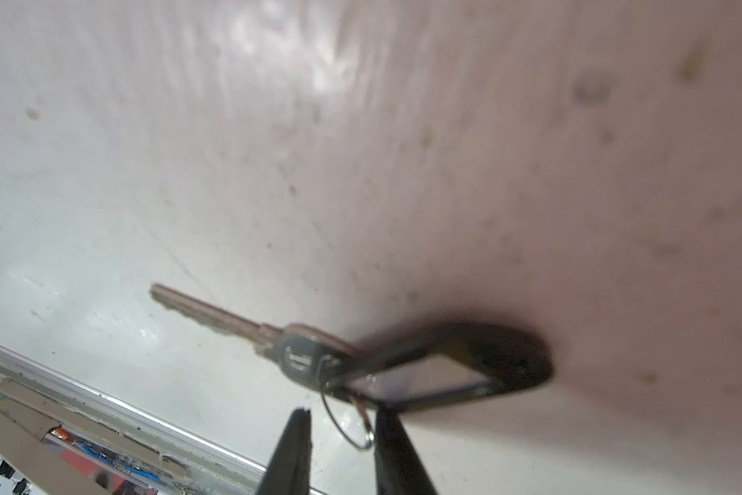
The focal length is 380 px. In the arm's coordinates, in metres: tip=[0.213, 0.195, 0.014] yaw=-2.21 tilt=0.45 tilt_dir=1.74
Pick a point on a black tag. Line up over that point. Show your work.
Black tag: at (511, 351)
Spot straight below the gripper: (349, 408)
Gap right in the picture ~ 0.026 m
Gap up in the picture ~ 0.047 m
Picture right, in the arm's axes = (cos(yaw), sin(yaw)) = (cos(-2.21), sin(-2.21)) = (-0.597, -0.803)
Picture up, in the arm's axes = (-sin(yaw), cos(yaw)) = (0.803, -0.597)
Move = gap right * picture right + gap up * picture up = 0.026 * (-0.597, -0.803) + 0.047 * (0.803, -0.597) = (0.022, -0.049) m
New position = tip + move = (0.213, 0.195) + (0.022, -0.049) = (0.235, 0.146) m
Distance to move = sqrt(0.022**2 + (-0.049)**2) = 0.054 m
Already lined up (within 0.02 m)? 0.054 >= 0.02, so no
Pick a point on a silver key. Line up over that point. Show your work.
Silver key: at (214, 314)
Spot straight below the gripper: (349, 408)
Gap right in the picture ~ -0.034 m
Gap up in the picture ~ 0.024 m
Picture right, in the arm's axes = (cos(yaw), sin(yaw)) = (cos(-2.21), sin(-2.21)) = (-0.597, -0.803)
Picture up, in the arm's axes = (-sin(yaw), cos(yaw)) = (0.803, -0.597)
Move = gap right * picture right + gap up * picture up = -0.034 * (-0.597, -0.803) + 0.024 * (0.803, -0.597) = (0.040, 0.013) m
New position = tip + move = (0.213, 0.195) + (0.040, 0.013) = (0.253, 0.208) m
Distance to move = sqrt(0.040**2 + 0.013**2) = 0.042 m
Already lined up (within 0.02 m)? 0.042 >= 0.02, so no
